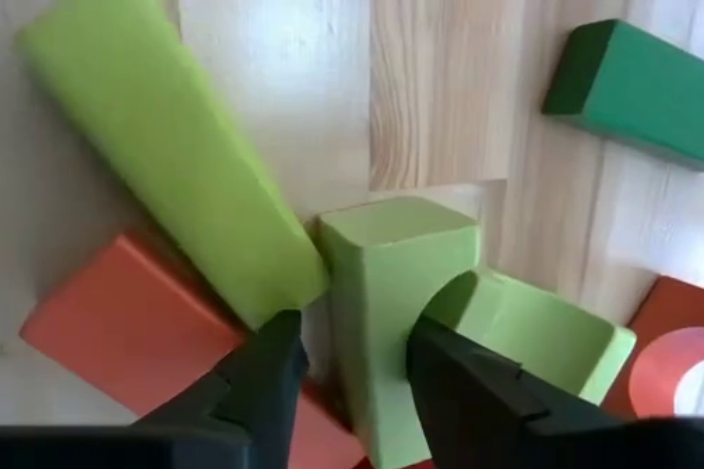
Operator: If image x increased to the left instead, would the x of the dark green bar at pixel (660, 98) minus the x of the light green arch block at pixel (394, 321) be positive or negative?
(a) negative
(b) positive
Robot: a
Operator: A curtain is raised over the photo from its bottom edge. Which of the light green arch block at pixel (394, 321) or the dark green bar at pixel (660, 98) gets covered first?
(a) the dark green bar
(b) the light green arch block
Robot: b
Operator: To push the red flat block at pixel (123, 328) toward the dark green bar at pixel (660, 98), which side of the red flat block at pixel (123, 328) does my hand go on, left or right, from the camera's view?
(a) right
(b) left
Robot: b
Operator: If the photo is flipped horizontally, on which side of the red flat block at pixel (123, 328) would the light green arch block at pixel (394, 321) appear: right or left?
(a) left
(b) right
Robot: a
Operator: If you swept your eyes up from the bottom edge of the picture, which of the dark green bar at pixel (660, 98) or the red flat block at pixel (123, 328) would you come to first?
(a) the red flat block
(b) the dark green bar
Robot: a
